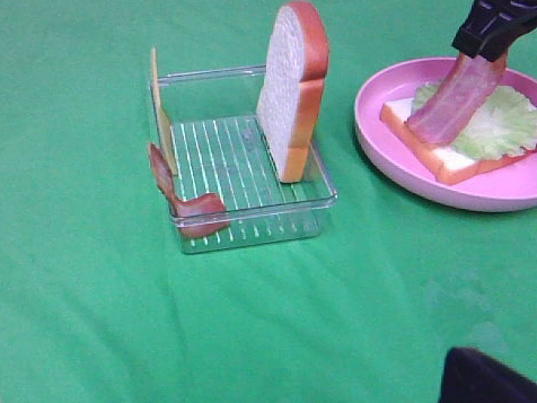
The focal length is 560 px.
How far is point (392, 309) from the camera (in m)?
0.429
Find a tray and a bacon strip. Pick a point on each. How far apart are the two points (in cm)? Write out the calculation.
Tray: at (204, 126), depth ≈ 57.2 cm
Bacon strip: at (473, 79), depth ≈ 47.7 cm
Difference across the image ≈ 23.1 cm
Depth difference = 57.2 - 47.7 = 9.5 cm
Straight-line distance = √(difference across the image² + depth difference²) = √(23.1² + 9.5²) = 25.0 cm
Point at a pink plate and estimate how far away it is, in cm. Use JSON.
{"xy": [528, 183], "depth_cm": 50.6}
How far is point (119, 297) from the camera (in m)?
0.438
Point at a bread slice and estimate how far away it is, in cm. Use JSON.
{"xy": [297, 57], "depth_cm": 44.3}
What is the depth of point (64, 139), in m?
0.562
